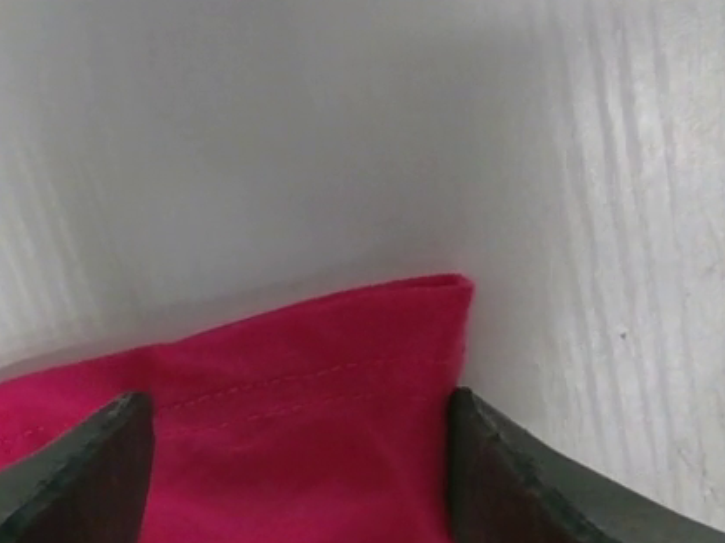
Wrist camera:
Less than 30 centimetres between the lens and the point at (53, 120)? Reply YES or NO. YES
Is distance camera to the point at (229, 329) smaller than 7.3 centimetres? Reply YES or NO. NO
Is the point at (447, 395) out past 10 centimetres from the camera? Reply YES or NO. YES
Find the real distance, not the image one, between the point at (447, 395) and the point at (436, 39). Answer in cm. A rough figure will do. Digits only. 6
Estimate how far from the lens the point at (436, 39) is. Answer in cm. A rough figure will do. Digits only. 13
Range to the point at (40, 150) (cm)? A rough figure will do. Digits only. 14
